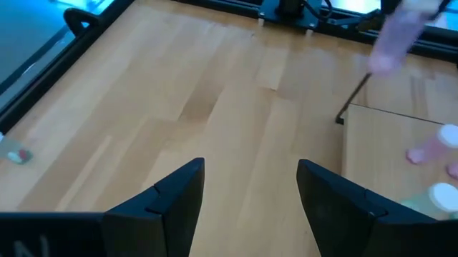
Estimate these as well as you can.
### Distance-wise, which is closer to the fingertips: the white cap near 442,191 or the bottle near 13,150? Reply in plain English.
From the fingertips, the nearer of the white cap near 442,191 and the bottle near 13,150 is the white cap.

